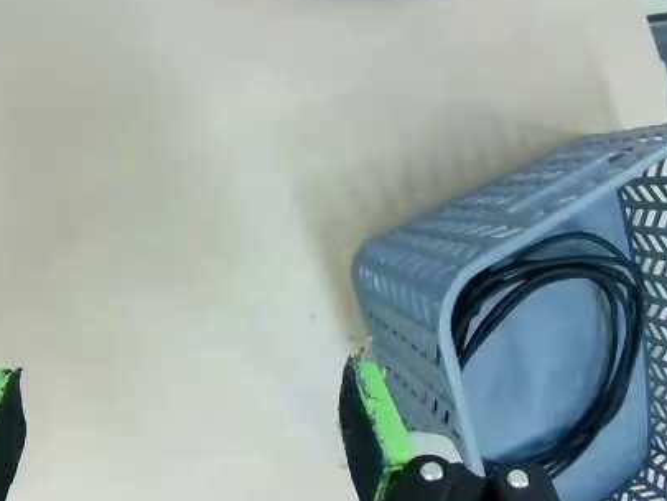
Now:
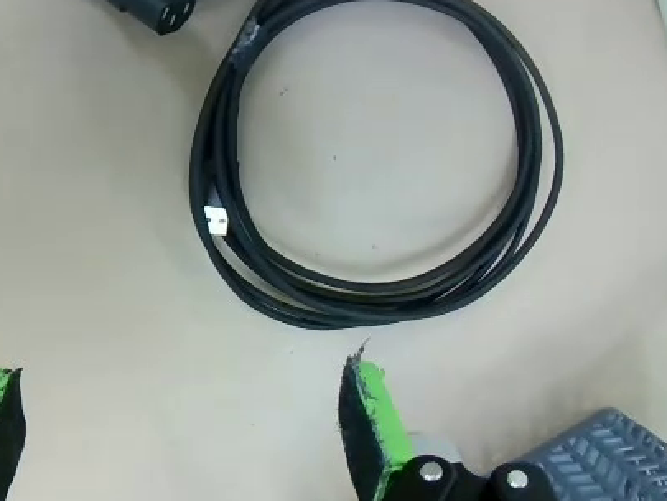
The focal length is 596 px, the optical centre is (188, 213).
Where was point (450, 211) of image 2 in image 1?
out of view
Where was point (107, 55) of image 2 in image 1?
out of view
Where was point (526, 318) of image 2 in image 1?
[488, 17]
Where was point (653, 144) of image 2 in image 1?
out of view
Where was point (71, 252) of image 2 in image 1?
out of view
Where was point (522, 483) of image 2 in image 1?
on the gripper
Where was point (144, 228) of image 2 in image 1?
out of view
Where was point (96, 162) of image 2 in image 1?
out of view
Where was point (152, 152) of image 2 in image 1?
out of view
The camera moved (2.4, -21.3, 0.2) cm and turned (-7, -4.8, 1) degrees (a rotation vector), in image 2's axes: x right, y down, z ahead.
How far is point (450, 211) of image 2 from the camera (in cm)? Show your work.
Same point in image 1: out of view, so can't triangulate
Estimated depth ≈ 26.6 cm
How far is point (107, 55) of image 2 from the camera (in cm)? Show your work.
Same point in image 1: out of view, so can't triangulate
Estimated depth ≈ 25.3 cm
